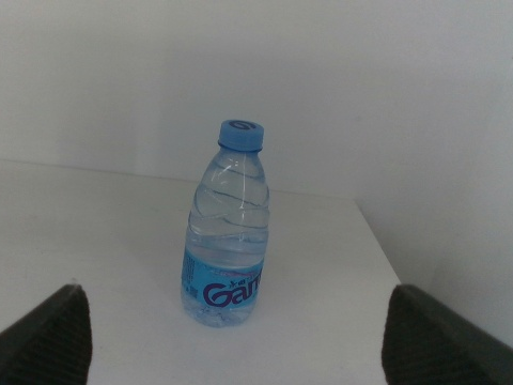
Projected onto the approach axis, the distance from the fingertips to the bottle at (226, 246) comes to 0.222 meters.
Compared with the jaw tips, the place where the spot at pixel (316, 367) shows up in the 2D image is lower.
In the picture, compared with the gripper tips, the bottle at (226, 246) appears higher.
